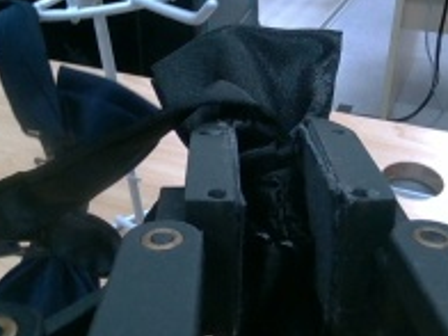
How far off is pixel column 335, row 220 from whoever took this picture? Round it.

8cm.

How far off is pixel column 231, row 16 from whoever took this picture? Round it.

193cm.

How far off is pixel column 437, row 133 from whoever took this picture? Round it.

46cm.

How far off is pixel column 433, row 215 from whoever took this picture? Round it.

37cm.

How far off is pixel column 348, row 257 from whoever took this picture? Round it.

8cm.

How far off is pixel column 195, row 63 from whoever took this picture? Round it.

12cm.

